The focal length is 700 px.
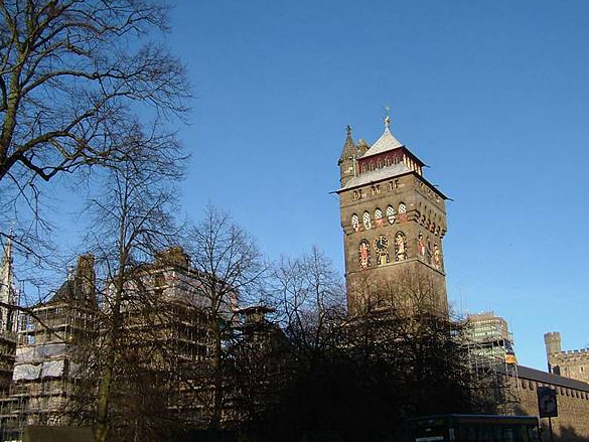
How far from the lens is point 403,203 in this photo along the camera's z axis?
252ft

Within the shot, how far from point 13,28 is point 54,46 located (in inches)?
34.0

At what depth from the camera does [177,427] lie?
71.7 ft

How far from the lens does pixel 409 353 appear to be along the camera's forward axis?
3419 cm

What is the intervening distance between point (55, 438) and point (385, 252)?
6277 cm

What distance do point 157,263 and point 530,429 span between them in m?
15.5

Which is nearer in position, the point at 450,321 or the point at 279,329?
the point at 279,329

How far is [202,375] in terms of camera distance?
25522 millimetres

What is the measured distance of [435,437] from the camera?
2310 cm

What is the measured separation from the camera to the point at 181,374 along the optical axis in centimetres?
2396

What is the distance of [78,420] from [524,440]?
1561 centimetres

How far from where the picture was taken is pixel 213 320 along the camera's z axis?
25817mm

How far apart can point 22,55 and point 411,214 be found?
65276 millimetres

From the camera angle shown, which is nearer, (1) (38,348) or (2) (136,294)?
(2) (136,294)

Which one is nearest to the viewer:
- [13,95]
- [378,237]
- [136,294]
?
[13,95]

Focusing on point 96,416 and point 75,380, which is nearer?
point 96,416

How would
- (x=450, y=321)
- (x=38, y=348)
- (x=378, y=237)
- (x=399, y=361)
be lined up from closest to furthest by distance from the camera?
(x=399, y=361), (x=450, y=321), (x=38, y=348), (x=378, y=237)

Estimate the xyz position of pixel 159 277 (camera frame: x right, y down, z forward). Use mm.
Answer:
(-4103, 1715, 21426)

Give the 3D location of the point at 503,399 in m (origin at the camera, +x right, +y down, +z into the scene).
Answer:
(18.90, 16.08, 63.56)

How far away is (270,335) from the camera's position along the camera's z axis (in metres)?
27.2

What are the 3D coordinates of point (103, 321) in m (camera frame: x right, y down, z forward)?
(-5.53, 2.91, 20.38)

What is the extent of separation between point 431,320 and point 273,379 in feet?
50.8

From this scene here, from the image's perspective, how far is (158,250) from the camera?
60.2 feet
